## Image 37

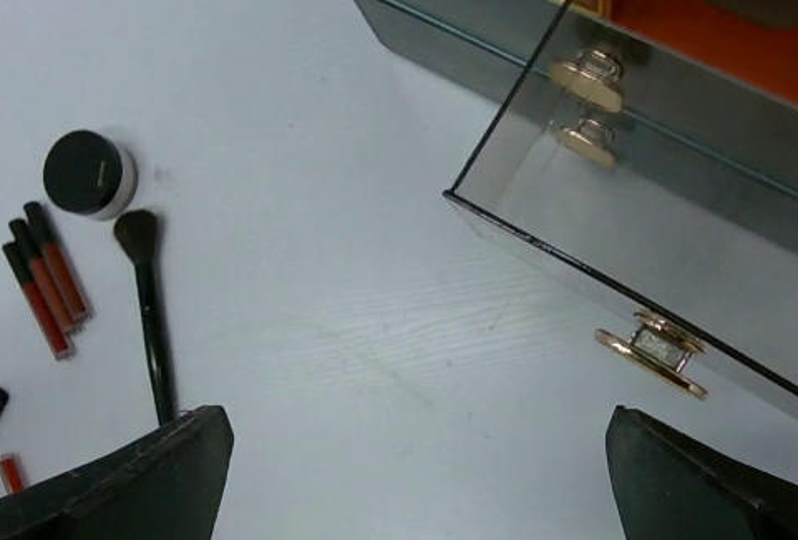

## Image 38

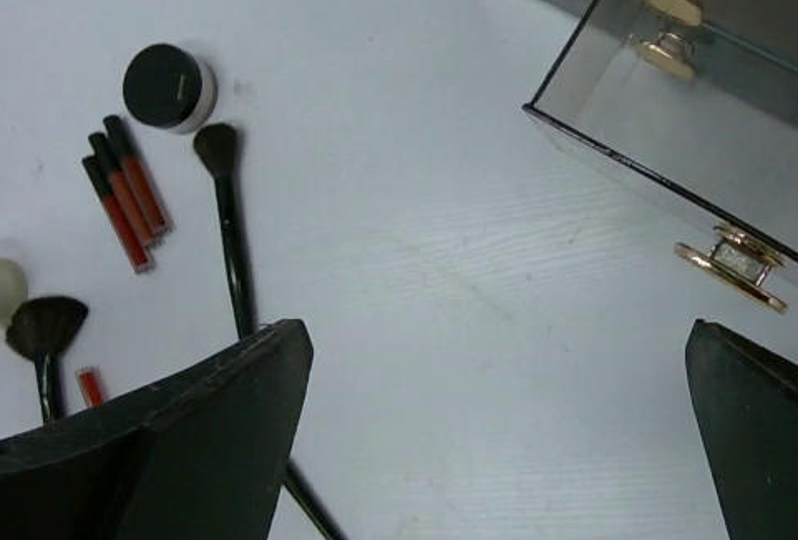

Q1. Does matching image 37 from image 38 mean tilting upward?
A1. Yes.

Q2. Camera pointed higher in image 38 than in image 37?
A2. No.

